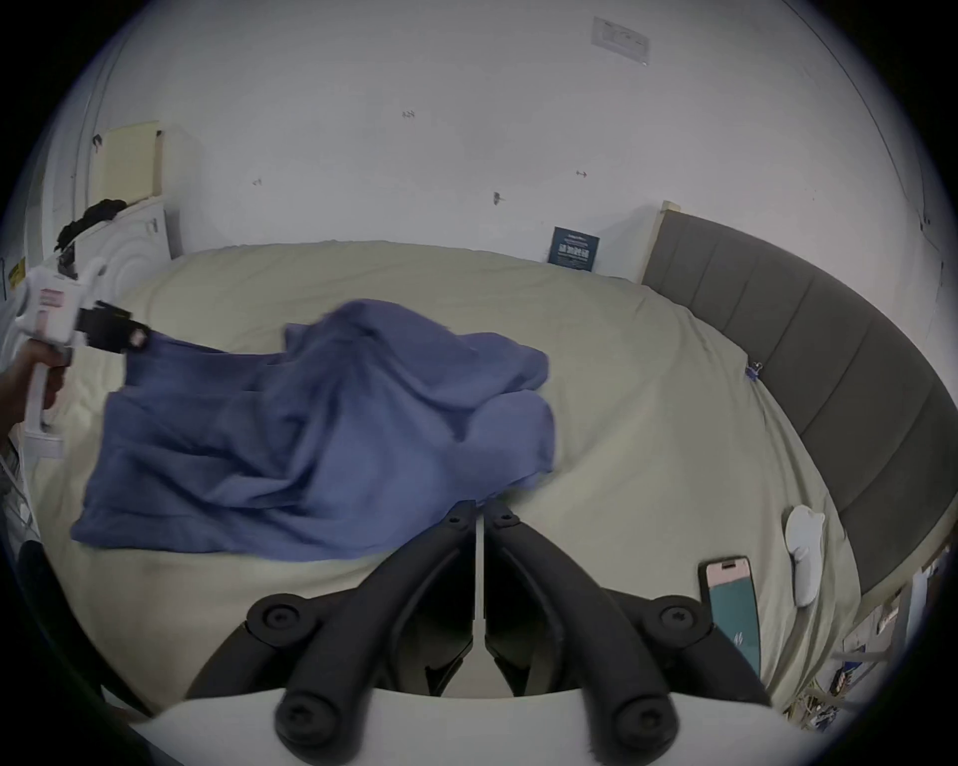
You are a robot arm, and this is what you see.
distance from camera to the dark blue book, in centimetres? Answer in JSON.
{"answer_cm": 92.7}

